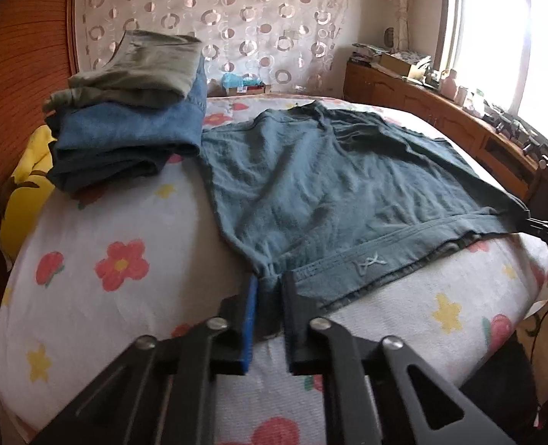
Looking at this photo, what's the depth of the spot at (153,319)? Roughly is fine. Around 4 inches.
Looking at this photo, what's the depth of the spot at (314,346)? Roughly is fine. Around 3 inches.
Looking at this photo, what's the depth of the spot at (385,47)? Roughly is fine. Around 67 inches.
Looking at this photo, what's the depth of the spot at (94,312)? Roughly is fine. Around 4 inches.
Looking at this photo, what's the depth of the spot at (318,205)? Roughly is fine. Around 7 inches.
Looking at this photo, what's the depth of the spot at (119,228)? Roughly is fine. Around 6 inches.
